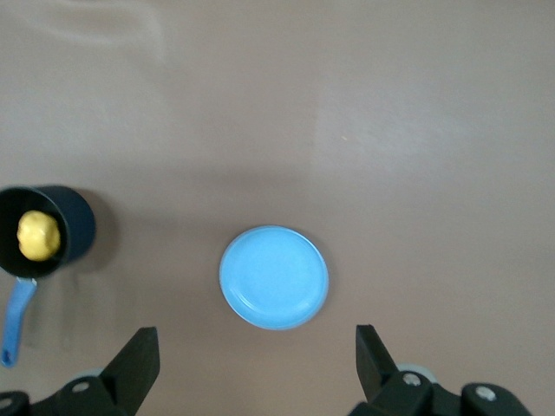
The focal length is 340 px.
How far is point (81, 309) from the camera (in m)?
0.698
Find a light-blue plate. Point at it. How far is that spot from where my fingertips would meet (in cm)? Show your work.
Where the fingertips would meet: pixel (257, 331), depth ≈ 16.4 cm
Light-blue plate: pixel (272, 269), depth ≈ 63.1 cm
Forward = object depth - fingertip depth = 63.1 - 16.4 = 46.7 cm
Right of the fingertips ≈ -0.2 cm
Down from the fingertips ≈ 5.2 cm
Total distance = √(forward² + right² + down²) = √(46.7² + (-0.2)² + 5.2²) = 47.0 cm
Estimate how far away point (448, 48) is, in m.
0.551
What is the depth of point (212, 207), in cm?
63.4
